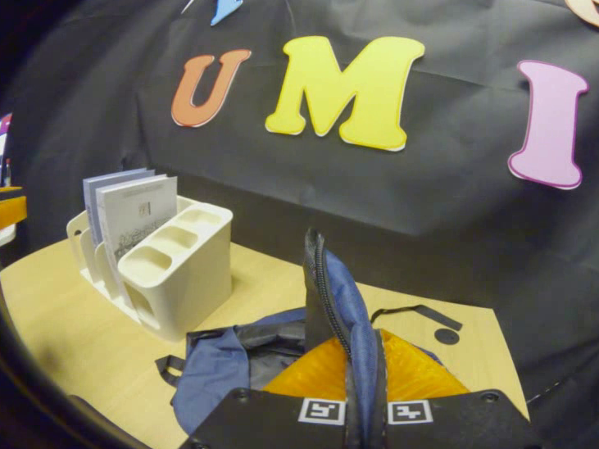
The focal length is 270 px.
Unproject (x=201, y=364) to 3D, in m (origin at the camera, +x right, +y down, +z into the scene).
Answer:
(-0.159, 0.223, 0.324)

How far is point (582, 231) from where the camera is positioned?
1.057ft

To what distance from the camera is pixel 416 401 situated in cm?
5.8

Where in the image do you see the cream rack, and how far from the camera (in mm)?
(174, 266), 358 mm

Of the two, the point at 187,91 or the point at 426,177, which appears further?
the point at 187,91

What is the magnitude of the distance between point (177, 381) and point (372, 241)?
0.498 metres

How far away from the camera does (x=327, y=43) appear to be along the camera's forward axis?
522mm

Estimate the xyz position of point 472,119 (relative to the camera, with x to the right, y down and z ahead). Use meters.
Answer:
(0.319, -0.241, 0.405)

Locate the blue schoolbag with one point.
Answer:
[343, 307]

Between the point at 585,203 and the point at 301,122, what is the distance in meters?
0.672

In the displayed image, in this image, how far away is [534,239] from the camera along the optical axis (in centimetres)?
39.4

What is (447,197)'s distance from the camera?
0.467 metres

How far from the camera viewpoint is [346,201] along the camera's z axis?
57.8 centimetres

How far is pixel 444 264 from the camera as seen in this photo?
1.701ft

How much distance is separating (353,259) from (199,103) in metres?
0.720

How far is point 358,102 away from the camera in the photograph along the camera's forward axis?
1.707 ft

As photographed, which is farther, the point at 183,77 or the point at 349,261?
the point at 183,77

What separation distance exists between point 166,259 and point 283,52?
24.50 inches
